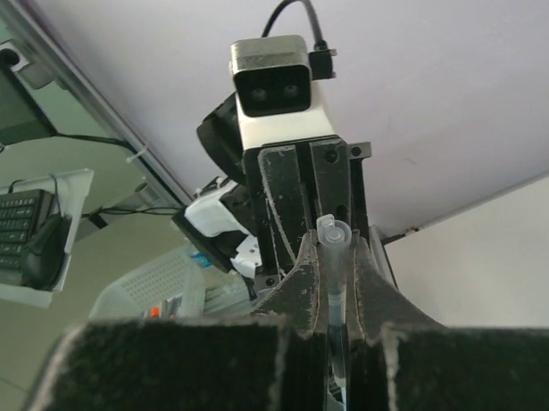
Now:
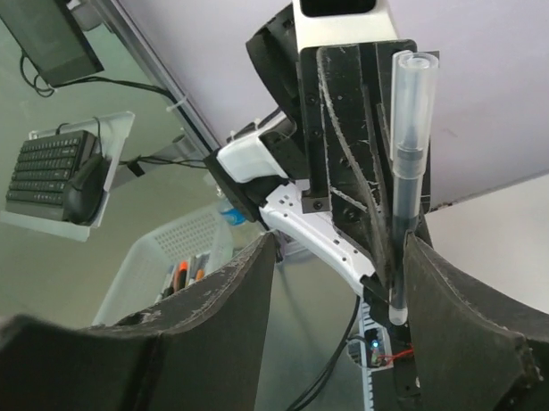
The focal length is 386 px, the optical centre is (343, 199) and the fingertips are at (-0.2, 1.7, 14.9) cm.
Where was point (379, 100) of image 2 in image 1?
[316, 196]
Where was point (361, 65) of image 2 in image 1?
[298, 166]
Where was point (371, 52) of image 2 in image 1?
[307, 153]
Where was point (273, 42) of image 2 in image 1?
[222, 124]
